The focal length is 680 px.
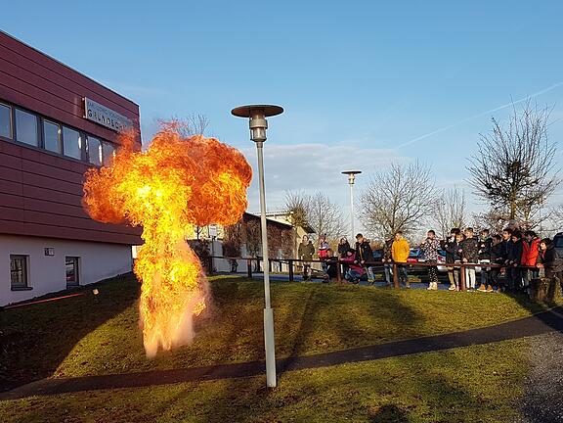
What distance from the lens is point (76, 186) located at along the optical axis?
71.0 ft

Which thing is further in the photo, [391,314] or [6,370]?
[391,314]

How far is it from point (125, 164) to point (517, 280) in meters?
11.1

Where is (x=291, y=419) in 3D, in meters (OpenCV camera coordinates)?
(0.11, 2.36, 7.68)

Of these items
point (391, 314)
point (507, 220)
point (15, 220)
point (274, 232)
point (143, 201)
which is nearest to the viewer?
point (143, 201)

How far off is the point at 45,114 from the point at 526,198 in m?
17.1

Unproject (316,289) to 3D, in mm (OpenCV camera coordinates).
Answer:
(894, 2012, 17560)

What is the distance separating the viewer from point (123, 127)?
82.5 ft

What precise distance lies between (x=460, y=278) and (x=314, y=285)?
160 inches

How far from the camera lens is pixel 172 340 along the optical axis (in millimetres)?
12823

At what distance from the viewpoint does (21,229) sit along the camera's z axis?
1842cm

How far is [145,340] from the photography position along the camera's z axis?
1253 cm

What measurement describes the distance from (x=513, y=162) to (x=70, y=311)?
1694 centimetres

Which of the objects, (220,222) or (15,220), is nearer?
(220,222)

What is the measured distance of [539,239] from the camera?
17860 mm

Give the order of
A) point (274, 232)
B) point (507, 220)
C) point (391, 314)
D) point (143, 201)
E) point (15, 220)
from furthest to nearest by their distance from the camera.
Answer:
point (274, 232) → point (507, 220) → point (15, 220) → point (391, 314) → point (143, 201)

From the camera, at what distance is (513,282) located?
17.9 metres

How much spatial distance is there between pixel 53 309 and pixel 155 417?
30.1ft

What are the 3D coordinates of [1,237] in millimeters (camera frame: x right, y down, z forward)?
(-7544, 698, 17888)

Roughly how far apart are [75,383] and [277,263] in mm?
44059

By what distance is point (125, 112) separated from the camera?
2595 cm

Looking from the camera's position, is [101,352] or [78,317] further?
[78,317]

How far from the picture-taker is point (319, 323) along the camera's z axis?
14.0 m
